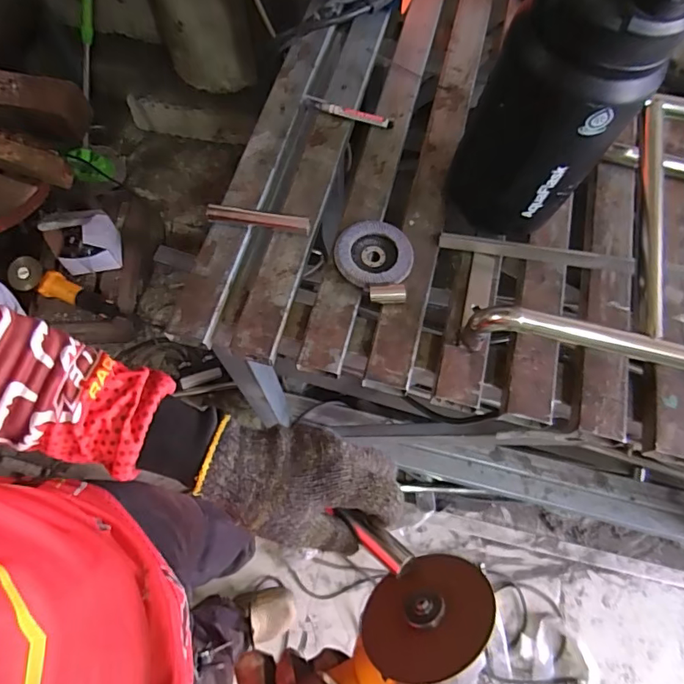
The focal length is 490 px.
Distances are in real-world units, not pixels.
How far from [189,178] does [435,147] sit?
1.163m

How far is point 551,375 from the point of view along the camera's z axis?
1.685 feet

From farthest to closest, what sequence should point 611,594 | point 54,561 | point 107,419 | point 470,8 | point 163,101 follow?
point 163,101
point 611,594
point 470,8
point 107,419
point 54,561

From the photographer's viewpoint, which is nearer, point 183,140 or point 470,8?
point 470,8

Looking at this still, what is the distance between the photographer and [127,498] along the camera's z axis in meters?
0.581

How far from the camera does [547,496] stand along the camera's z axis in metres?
1.099

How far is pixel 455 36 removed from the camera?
0.701m

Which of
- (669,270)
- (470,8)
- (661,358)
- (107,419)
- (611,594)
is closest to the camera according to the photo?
(107,419)

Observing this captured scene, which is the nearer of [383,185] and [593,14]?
[593,14]

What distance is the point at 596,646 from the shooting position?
44.08 inches

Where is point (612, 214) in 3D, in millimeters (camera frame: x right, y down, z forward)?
(334, -158, 600)

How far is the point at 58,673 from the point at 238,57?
1.487 metres

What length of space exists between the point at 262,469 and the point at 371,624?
0.432 ft

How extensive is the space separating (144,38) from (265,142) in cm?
124.9

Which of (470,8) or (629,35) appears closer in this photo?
(629,35)

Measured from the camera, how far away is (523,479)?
1.100 meters

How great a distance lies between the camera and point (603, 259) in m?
0.537

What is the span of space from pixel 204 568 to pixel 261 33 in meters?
1.277

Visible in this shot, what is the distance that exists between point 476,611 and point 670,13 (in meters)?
0.436

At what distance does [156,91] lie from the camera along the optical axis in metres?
1.486

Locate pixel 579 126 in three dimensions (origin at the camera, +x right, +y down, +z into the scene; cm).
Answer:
(20.6, -18.7, 42.1)

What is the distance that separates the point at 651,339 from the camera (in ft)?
1.482

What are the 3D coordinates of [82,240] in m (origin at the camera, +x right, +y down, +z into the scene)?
(-0.664, -0.259, 1.246)
